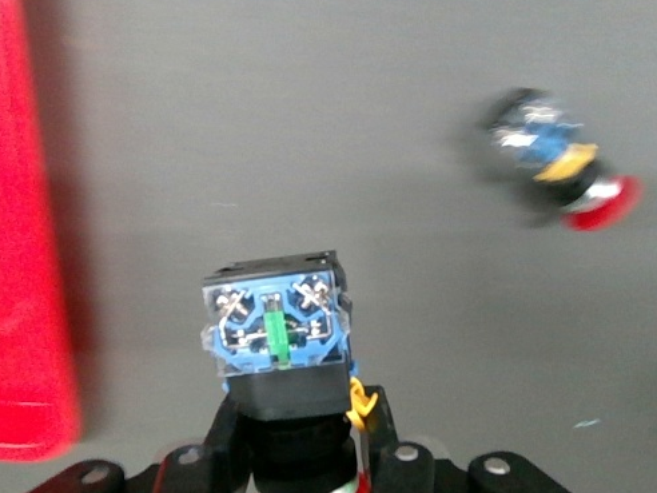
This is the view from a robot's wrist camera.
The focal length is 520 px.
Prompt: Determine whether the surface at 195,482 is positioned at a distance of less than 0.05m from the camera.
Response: no

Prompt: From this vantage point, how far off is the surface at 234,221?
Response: Looking through the camera, the surface at 234,221 is about 309mm away.

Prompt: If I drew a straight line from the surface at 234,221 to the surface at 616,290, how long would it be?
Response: The direct distance between the surface at 234,221 and the surface at 616,290 works out to 236mm.

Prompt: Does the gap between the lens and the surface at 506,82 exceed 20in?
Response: no

